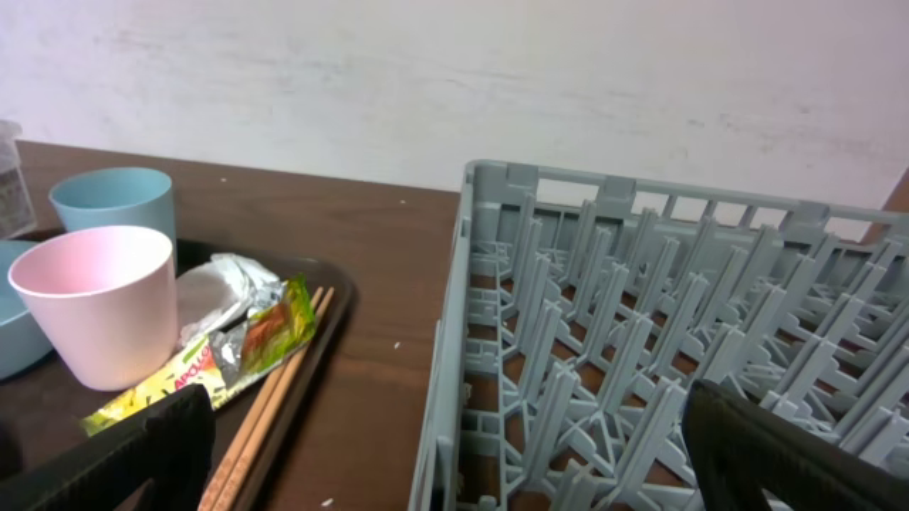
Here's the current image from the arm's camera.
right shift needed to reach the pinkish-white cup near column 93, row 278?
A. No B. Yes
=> A
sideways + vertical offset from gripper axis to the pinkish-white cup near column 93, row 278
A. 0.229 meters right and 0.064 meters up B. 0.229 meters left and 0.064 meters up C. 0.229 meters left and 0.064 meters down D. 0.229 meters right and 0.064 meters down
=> C
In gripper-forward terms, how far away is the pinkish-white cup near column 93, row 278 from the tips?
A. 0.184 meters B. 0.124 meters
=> A
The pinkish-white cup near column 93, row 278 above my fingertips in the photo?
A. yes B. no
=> A
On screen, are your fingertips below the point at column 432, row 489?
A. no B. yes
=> A
